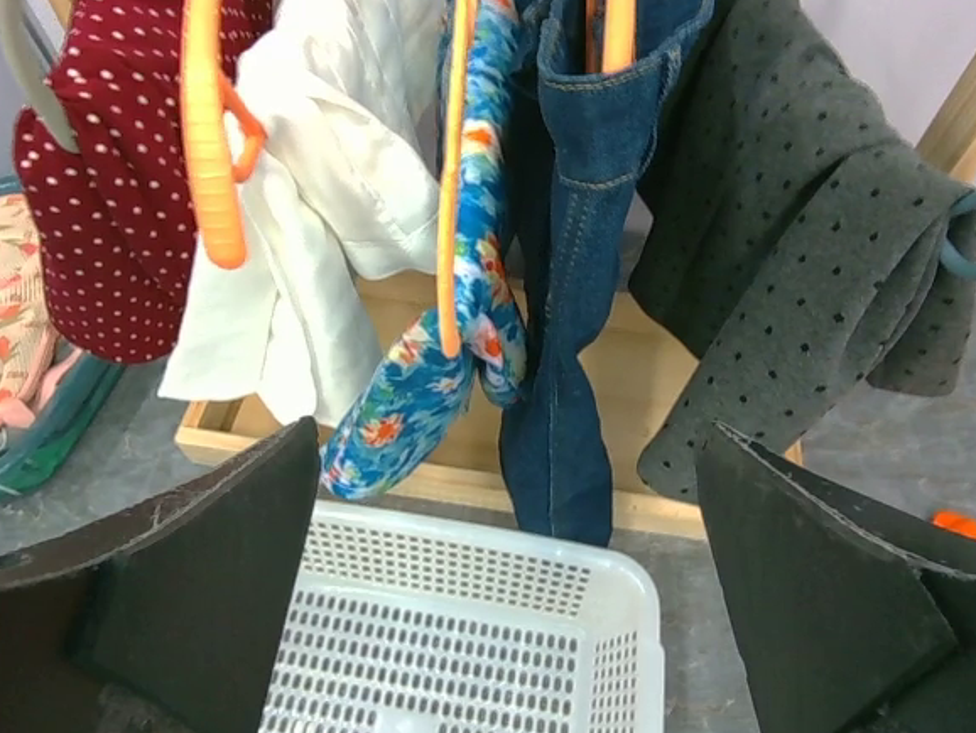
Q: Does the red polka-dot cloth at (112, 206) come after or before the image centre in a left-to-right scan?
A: before
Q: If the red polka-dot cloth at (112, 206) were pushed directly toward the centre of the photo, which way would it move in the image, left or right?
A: right
